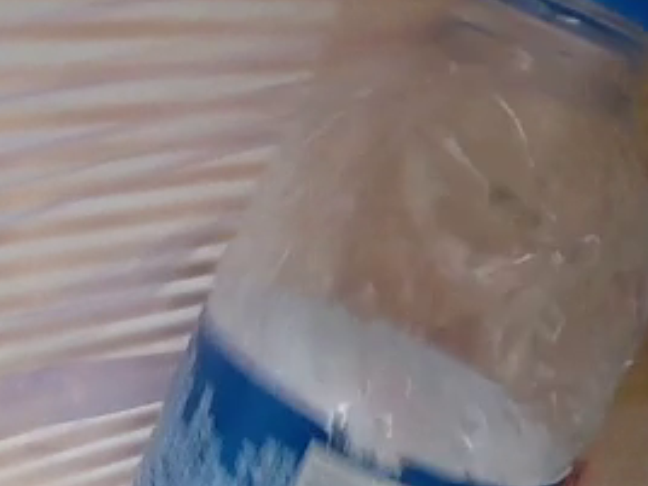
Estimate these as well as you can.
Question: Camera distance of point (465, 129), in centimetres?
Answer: About 11.9 cm

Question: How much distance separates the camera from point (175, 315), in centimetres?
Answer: About 14.6 cm

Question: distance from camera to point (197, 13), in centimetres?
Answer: About 12.3 cm

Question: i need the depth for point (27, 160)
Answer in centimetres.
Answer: About 12.0 cm

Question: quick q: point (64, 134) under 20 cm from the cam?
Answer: Yep

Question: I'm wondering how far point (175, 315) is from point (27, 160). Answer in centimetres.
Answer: About 3.7 cm

